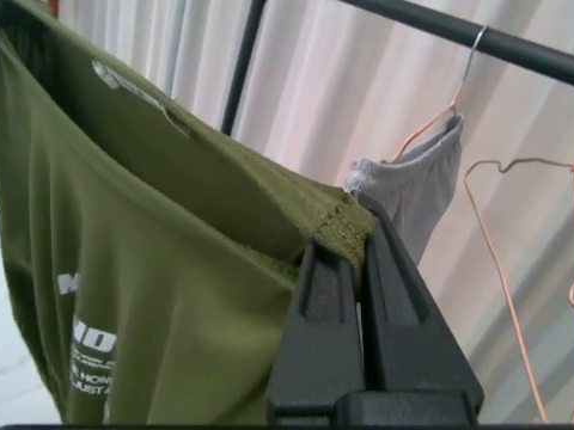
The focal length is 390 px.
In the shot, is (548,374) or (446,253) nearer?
(548,374)

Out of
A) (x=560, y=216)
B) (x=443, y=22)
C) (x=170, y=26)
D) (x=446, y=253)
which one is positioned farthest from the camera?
(x=170, y=26)

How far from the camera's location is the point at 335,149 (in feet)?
4.75

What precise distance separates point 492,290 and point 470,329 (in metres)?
0.14

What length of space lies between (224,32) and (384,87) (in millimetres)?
865

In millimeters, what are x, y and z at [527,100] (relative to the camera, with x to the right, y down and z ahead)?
(626, -298, 963)

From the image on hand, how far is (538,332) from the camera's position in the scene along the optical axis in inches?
38.37

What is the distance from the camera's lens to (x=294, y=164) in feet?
5.20

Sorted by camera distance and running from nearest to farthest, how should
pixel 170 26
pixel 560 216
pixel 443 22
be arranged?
pixel 443 22 < pixel 560 216 < pixel 170 26

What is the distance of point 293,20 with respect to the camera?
1.53 metres

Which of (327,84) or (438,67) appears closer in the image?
(438,67)

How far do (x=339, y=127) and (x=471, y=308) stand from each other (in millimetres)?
764

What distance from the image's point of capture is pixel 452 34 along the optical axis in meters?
0.54

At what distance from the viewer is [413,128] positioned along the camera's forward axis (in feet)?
3.97

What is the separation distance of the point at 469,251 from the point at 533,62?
0.76 meters

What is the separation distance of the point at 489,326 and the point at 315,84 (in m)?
1.04

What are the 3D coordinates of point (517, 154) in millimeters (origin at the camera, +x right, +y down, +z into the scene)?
(614, -161, 992)

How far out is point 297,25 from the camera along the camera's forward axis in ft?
5.04

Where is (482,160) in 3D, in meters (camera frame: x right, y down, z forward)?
(0.556, -0.155, 1.068)

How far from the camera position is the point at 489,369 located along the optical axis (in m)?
1.08

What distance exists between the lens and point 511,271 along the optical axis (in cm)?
104.5

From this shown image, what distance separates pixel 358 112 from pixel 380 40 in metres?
0.25

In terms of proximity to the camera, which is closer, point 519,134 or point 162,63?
point 519,134
